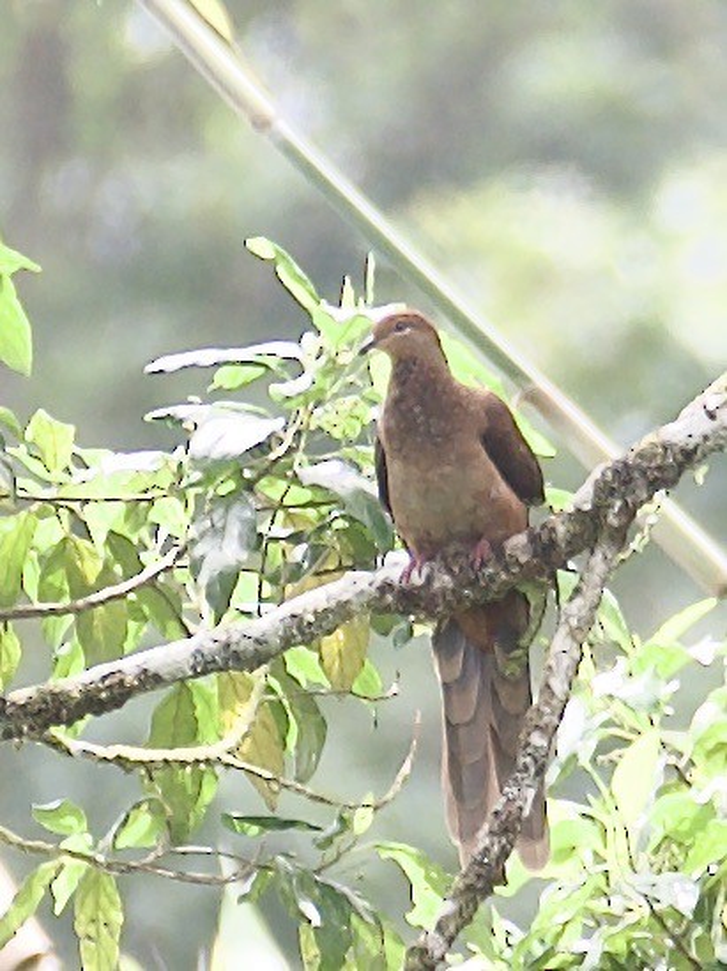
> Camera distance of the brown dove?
approximately 1.51 m
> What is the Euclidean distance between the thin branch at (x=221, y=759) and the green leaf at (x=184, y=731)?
approximately 0.05 m
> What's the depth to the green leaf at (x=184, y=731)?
approximately 1.49 m
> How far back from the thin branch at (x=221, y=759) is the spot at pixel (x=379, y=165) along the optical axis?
approximately 0.38 m
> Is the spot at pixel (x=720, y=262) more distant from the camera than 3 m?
no
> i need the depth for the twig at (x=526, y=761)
approximately 1.27 m
